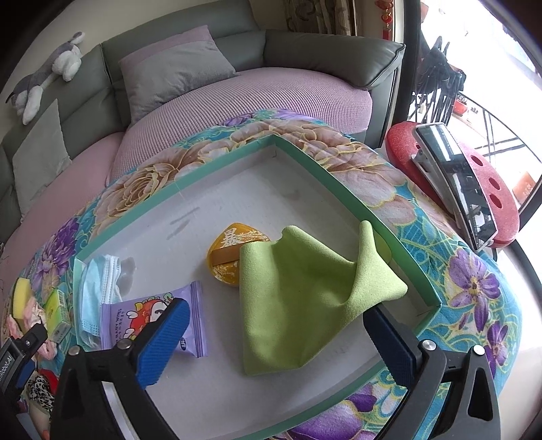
Give the depth of the surface at (397, 185) relative to the camera.
A) 0.191 metres
B) 0.340 metres
A
Distance of the surface at (234, 381) relative to the surface at (279, 191)?
A) 0.174 metres
B) 0.365 metres
C) 0.252 metres
D) 0.530 metres
A
Looking from the camera, how much further away is the surface at (279, 191) than the surface at (240, 368)?
A) 0.077 metres
B) 0.159 metres
A
The surface at (303, 100) — depth?
A) 0.946 metres
B) 0.436 metres
C) 0.642 metres
B
How far apart are the surface at (303, 100) and the surface at (397, 185) in real space, point to point?
A) 0.764 metres
B) 0.385 metres
B
For this image, determine the depth of the surface at (234, 381).
A) 0.122 metres
B) 0.178 metres
A
Which is the closer of the two, the surface at (142, 322) or the surface at (347, 201)?
A) the surface at (347, 201)
B) the surface at (142, 322)
B
